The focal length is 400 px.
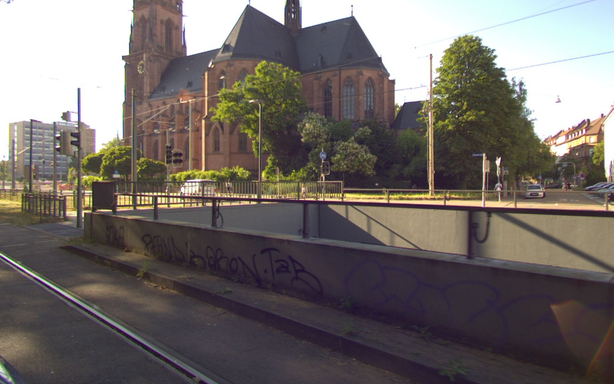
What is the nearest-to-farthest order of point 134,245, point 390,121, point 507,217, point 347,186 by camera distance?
point 134,245, point 507,217, point 347,186, point 390,121

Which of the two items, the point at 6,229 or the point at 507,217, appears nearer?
the point at 6,229

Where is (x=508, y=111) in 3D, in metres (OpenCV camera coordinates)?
(19.97, -7.71, 38.25)

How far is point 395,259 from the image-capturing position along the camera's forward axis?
1271 cm

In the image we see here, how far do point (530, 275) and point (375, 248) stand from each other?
475 centimetres

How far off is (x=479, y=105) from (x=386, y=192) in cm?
1367

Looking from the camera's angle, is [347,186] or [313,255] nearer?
[313,255]

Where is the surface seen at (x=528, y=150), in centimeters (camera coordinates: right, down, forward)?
(2856, -521, 4997)

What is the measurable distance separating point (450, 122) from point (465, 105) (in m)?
3.07

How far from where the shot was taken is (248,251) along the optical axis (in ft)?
42.1

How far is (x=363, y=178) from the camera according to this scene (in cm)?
4234

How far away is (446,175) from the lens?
132 ft

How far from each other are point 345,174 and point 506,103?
1763cm

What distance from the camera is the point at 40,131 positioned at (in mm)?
20700

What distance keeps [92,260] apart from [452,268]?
926 cm

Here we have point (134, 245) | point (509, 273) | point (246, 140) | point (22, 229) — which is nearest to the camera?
point (134, 245)

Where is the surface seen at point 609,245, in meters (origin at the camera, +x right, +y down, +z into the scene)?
(6.83, 1.17, 8.75)

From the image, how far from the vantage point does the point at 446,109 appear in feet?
127

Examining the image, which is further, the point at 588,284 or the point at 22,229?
the point at 22,229

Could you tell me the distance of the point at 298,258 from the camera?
567 inches

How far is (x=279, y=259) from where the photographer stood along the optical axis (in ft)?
44.8

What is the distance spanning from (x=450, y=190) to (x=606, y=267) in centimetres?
3659

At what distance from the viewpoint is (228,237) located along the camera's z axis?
1227 centimetres
